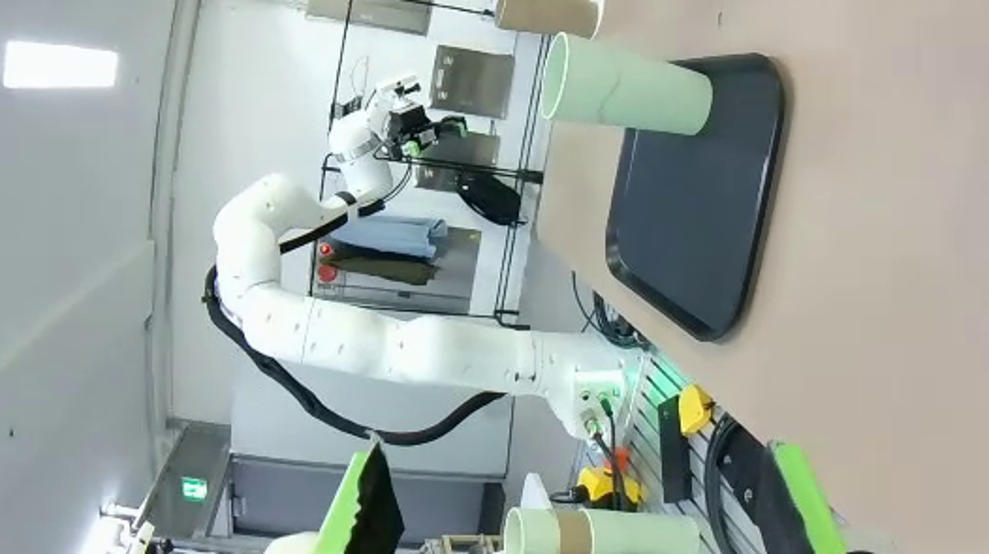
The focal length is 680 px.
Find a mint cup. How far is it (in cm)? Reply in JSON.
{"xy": [595, 81], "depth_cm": 60.9}
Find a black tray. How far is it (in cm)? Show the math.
Location: (692, 194)
Edges: (666, 315), (721, 56)
Size in pixels = √((721 − 666)² + (315 − 56)²) = 265 px
Physical size ≈ 26.4 cm
Distance = focal length × physical size ÷ size in pixels = 680 × 26.4 ÷ 265 = 67.7 cm
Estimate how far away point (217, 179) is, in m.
3.997
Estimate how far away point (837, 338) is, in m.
0.451
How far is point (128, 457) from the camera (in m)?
3.633
